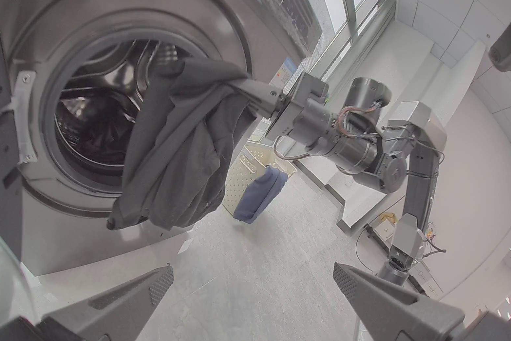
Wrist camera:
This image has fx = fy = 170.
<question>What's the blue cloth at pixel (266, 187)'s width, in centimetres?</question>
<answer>12.7 centimeters</answer>
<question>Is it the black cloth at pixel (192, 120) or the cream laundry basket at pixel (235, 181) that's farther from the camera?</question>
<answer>the cream laundry basket</answer>
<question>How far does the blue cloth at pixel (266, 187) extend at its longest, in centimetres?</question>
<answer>31.4 centimeters</answer>
